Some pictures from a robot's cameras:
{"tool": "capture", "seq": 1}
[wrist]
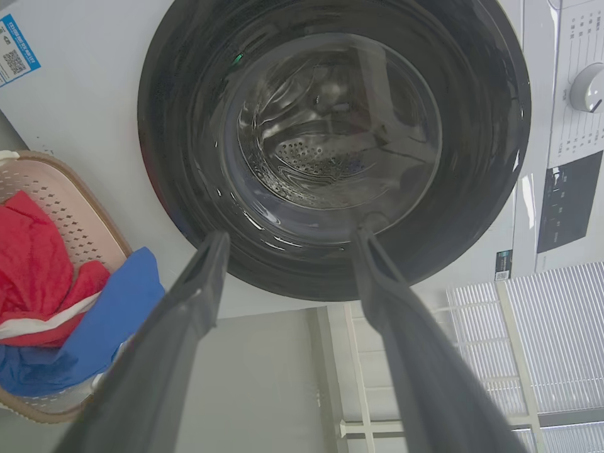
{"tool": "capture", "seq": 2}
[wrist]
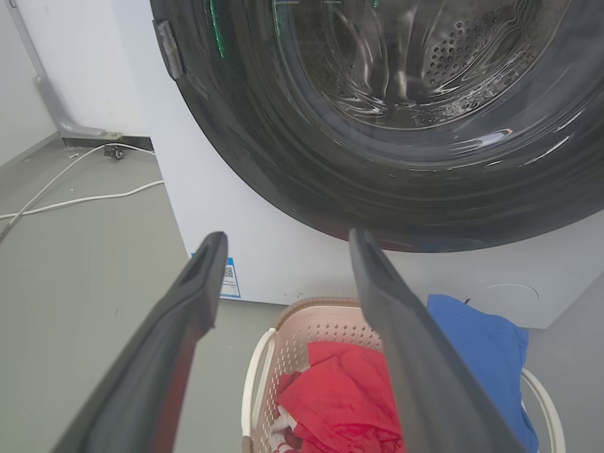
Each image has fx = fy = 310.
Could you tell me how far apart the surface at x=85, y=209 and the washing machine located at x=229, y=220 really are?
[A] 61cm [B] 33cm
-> A
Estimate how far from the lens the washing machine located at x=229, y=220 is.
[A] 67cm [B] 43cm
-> B
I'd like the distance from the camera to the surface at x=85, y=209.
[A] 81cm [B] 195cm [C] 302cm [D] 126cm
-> A
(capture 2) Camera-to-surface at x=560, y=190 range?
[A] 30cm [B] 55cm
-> A
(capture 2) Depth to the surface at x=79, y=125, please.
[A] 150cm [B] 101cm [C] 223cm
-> B
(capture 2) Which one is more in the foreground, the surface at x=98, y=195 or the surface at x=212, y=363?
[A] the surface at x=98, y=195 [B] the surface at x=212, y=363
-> B
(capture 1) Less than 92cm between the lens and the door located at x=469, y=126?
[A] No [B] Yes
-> B
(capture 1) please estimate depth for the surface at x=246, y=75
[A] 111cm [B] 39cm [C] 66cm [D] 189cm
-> B
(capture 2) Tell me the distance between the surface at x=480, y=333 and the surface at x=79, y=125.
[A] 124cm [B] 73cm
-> A
